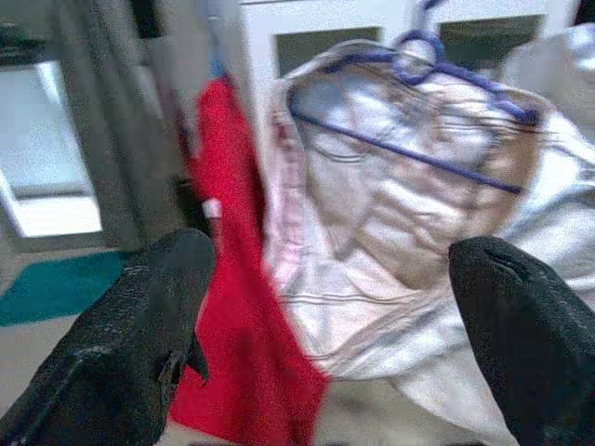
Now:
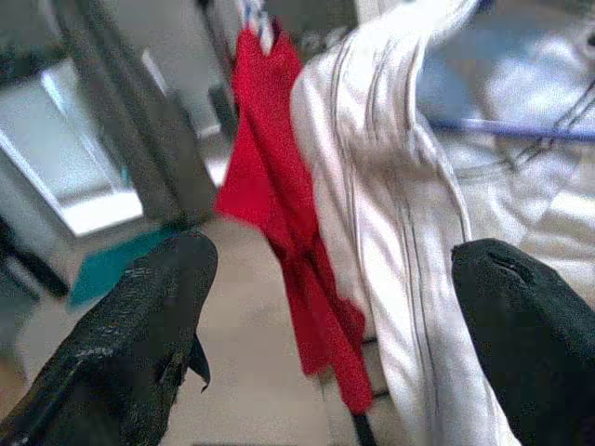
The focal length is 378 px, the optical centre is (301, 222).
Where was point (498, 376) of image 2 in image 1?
on the gripper
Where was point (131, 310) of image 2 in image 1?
on the gripper
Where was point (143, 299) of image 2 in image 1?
on the gripper
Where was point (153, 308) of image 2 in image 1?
on the gripper
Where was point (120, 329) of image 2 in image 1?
on the gripper
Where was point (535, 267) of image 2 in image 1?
on the gripper
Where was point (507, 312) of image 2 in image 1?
on the gripper
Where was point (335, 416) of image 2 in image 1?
out of view
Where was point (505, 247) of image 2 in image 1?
on the gripper
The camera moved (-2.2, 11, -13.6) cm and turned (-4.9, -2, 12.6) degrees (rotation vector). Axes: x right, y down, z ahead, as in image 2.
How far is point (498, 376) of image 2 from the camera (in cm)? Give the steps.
Match in image 1: it moves with the camera, so can't triangulate
Estimated depth: about 7.9 cm
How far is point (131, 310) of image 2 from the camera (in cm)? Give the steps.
Match in image 1: it moves with the camera, so can't triangulate
Estimated depth: about 6.5 cm
